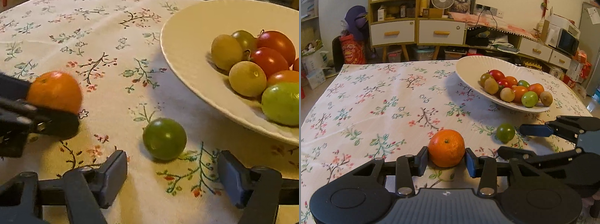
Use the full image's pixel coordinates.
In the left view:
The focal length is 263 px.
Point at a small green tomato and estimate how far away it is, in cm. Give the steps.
Pixel: (164, 138)
Opposite edges: (155, 119), (175, 159)
Span in pixels = sqrt((175 - 155)**2 + (159 - 119)**2) = 45 px
Actual span ~ 2.8 cm
Depth = focal length * actual span / span in pixels = 263 * 2.8 / 45 = 16.4 cm
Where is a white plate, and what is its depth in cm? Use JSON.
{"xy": [185, 41], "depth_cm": 21.7}
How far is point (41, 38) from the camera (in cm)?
28.7
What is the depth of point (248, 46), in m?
0.216
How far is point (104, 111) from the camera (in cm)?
20.0
